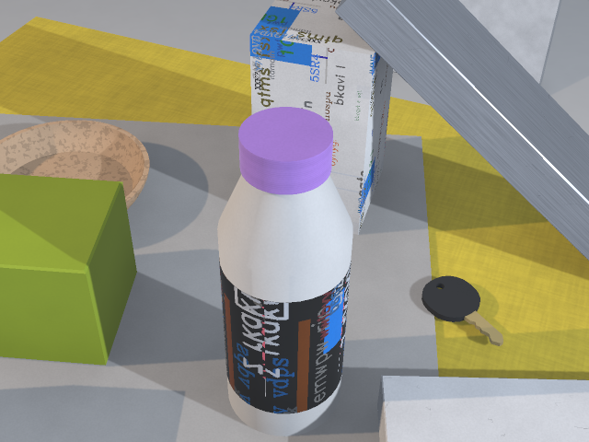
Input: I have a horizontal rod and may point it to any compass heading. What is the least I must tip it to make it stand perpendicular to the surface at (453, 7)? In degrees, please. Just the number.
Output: 50
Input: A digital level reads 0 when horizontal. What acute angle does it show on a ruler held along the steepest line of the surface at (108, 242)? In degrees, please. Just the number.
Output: 90
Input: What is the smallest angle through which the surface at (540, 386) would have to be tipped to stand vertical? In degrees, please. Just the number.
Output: 90
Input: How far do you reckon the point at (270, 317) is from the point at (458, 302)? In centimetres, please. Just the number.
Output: 12.9
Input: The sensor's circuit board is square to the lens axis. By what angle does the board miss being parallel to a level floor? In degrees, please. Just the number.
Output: 49
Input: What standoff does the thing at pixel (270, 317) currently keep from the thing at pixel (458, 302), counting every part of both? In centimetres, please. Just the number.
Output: 5.6
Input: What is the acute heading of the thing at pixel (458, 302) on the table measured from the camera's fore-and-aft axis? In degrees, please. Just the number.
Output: 35
